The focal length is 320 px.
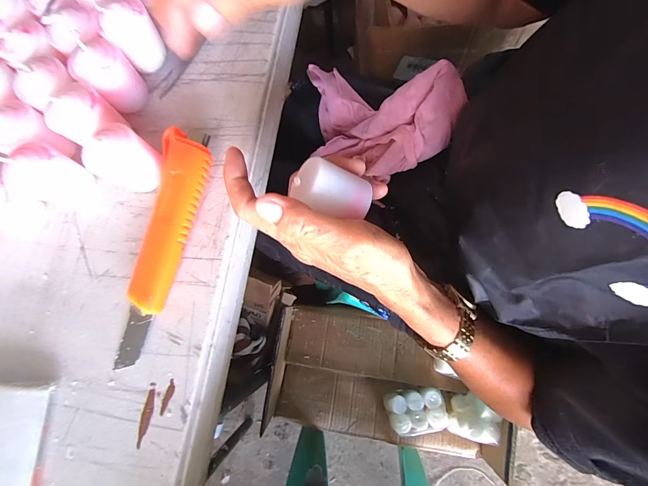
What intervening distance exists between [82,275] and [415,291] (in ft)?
0.793

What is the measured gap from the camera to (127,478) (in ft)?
0.685

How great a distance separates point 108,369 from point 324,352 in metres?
0.518

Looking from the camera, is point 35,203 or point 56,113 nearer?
point 56,113

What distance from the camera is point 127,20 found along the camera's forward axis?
0.238m

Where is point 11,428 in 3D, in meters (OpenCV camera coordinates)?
(-0.207, 0.123, 0.213)

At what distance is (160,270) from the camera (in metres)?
0.221

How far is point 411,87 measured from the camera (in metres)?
0.346

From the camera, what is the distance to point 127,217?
9.73 inches

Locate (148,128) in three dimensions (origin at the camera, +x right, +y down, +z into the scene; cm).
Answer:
(-14.3, -9.3, 26.3)

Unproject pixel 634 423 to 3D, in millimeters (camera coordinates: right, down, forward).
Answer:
(162, 94, 168)

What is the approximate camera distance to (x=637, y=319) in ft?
0.499

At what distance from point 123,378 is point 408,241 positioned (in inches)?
11.19

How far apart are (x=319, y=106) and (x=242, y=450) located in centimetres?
91.1

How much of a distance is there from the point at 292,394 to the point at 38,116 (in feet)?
2.102

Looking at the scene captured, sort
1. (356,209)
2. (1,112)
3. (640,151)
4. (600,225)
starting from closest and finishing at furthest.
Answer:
(640,151) < (600,225) < (356,209) < (1,112)

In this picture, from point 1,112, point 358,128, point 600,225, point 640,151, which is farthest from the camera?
point 358,128

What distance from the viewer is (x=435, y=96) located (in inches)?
13.06

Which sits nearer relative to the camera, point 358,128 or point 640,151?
point 640,151

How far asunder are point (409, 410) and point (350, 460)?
0.350m

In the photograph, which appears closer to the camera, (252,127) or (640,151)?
(640,151)

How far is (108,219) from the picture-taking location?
24.9cm

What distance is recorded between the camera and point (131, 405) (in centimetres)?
21.8
